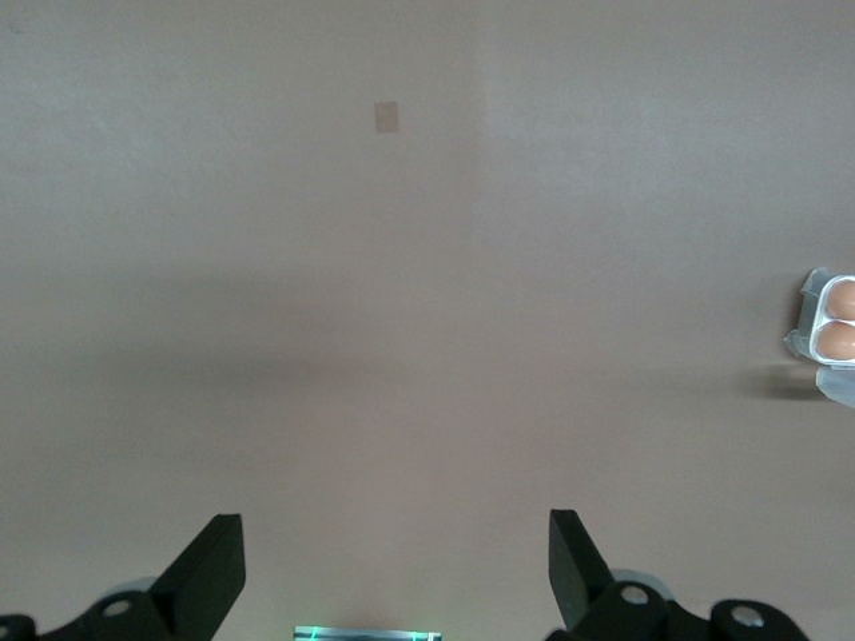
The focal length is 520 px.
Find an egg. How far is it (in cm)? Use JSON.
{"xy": [835, 343], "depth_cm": 54.9}
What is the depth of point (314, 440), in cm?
61.9
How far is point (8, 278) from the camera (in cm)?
57.0
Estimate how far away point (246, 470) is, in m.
0.627
